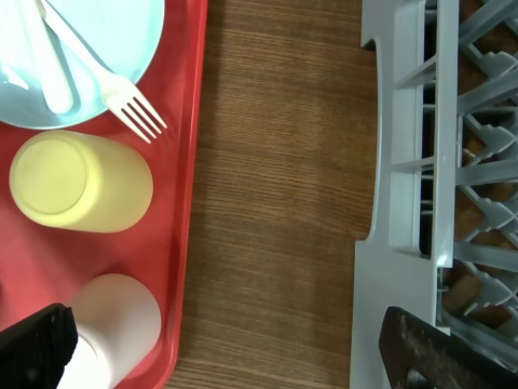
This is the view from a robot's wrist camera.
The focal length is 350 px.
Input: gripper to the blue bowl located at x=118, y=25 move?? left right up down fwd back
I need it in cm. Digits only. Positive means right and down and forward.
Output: (-8.8, -7.8, 24.2)
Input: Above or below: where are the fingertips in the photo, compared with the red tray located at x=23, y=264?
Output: below
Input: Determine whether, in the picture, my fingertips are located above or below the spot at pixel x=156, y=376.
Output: above
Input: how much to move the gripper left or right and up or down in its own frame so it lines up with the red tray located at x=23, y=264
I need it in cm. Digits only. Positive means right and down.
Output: (-16.6, 10.0)
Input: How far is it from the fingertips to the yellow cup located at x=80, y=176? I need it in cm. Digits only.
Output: 13.7
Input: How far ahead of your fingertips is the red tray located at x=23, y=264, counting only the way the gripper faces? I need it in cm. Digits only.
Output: 16.3
